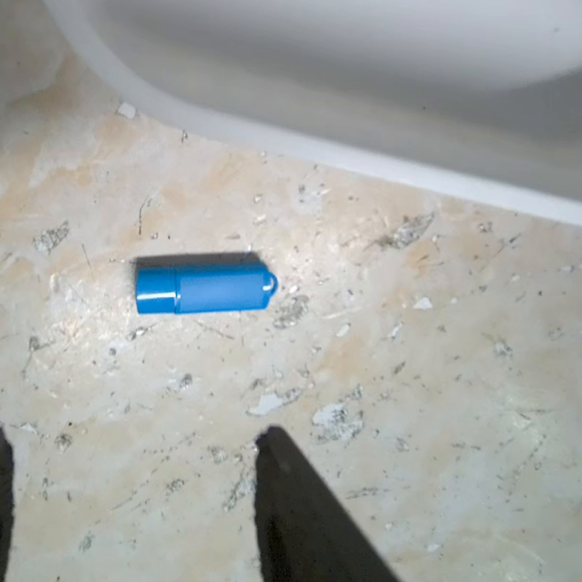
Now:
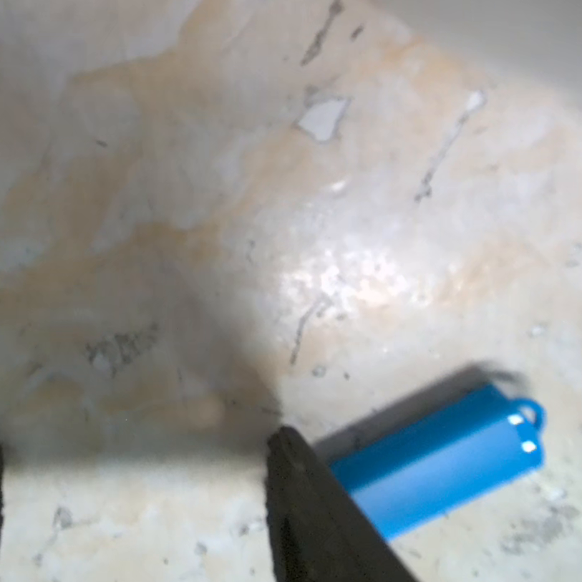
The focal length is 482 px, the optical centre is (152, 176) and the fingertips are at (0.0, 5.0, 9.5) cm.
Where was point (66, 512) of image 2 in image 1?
[35, 339]
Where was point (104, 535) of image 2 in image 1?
[58, 351]
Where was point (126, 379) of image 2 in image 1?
[56, 254]
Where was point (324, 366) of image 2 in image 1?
[156, 233]
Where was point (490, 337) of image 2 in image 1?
[236, 205]
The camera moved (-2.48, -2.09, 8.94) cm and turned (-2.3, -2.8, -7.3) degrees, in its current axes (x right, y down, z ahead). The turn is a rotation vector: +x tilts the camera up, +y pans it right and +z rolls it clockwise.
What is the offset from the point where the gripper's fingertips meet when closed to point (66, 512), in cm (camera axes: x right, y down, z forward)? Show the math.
In image 1: (35, 339)
Lens distortion: small
Corrected for the turn = (35, 339) rotated by (2.3, 2.8, 7.3) degrees = (43, 302)
Parallax in y = 302 − 512 = -210 px
Pixels from centre = 302 − 176 = 126 px
Depth = (focal length × move down − pixels from centre × move ahead) ÷ parallax = (482 × (-2.09) − 126 × 8.94) ÷ (-210) = (-1007.38 − 1126.44) ÷ (-210) = -2133.82 ÷ (-210) = 10.2 cm
Right of the camera ≈ -1.8 cm
Down from the camera ≈ 6.7 cm
Offset = (right, down, depth) − fingertips = (-1.8, 6.7, 10.2) − (0.0, 5.0, 9.5) = (-1.8, 1.7, 0.7) cm
Would closing now pinch that exact spot? maybe
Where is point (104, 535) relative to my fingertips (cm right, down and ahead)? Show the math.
In image 1: (58, 351)
Lens distortion: small
Corrected for the turn = (58, 351) rotated by (2.3, 2.8, 7.3) degrees = (64, 316)
Parallax in y = 316 − 535 = -219 px
Pixels from centre = 316 − 176 = 140 px
Depth = (focal length × move down − pixels from centre × move ahead) ÷ parallax = (482 × (-2.09) − 140 × 8.94) ÷ (-219) = (-1007.38 − 1251.6) ÷ (-219) = -2258.98 ÷ (-219) = 10.3 cm
Right of the camera ≈ -1.0 cm
Down from the camera ≈ 7.2 cm
Offset = (right, down, depth) − fingertips = (-1.0, 7.2, 10.3) − (0.0, 5.0, 9.5) = (-1.0, 2.2, 0.8) cm
Would closing now pinch that exact spot? no
